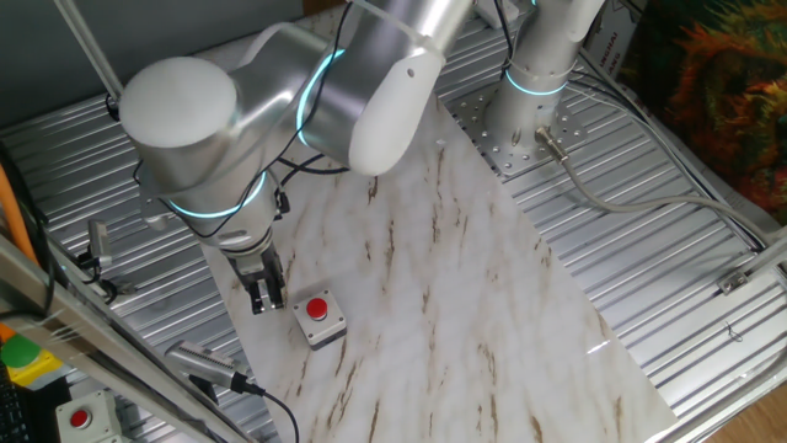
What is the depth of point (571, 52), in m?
1.01
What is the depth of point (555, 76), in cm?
105.5
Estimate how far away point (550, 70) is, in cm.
103.8
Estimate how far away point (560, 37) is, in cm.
96.9
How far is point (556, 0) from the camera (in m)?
0.91
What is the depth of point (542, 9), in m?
0.94
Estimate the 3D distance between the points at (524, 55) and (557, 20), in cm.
10.6
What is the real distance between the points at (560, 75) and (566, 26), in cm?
13.1
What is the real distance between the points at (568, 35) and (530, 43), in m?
0.07
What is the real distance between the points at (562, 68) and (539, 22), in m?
0.11
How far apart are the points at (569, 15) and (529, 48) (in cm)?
11.3
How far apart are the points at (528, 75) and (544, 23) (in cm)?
11.6
